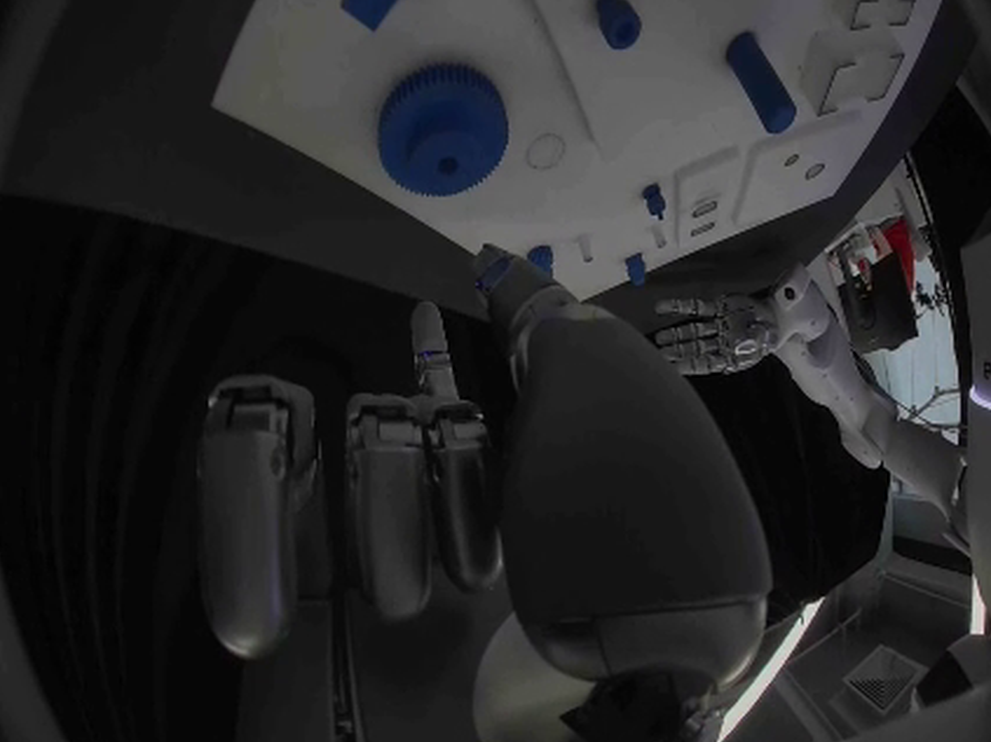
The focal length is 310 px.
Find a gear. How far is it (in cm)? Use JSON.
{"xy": [441, 125], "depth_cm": 11.3}
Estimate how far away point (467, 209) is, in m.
0.194
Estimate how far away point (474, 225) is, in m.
0.211
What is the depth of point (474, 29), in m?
0.095
